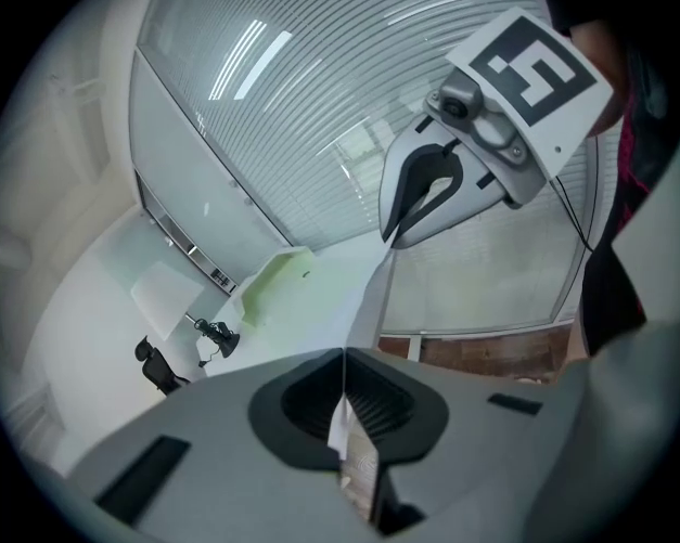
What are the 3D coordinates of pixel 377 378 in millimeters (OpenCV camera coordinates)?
(18, 50, 67)

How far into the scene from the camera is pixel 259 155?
1.509ft

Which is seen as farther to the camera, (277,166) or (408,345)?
(408,345)

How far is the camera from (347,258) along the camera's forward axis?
47.8 cm

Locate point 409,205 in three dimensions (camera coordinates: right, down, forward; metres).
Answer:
(0.062, -0.059, 0.133)

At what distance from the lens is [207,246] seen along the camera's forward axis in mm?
1115

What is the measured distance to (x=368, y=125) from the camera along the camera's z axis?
315mm

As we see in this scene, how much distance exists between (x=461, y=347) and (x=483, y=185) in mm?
953

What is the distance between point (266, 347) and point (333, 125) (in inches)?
23.58

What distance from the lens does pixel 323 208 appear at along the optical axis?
0.539 m

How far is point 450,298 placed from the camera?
1.987ft

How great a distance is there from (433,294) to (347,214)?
0.476 m

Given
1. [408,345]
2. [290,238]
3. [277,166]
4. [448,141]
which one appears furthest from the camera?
[408,345]

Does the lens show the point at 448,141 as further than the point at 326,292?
No

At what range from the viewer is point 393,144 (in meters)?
0.113

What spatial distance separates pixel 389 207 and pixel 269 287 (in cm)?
63.3

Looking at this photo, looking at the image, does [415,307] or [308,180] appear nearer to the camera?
[308,180]

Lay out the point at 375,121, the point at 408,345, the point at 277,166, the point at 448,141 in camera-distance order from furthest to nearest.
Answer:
the point at 408,345 > the point at 277,166 > the point at 375,121 > the point at 448,141

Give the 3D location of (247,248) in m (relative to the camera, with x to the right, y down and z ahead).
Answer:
(-0.548, -0.135, 0.893)

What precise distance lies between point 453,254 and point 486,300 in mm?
301

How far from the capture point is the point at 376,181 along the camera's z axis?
410 mm

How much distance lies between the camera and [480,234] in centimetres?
38.7

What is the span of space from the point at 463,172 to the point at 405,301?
71.5 centimetres
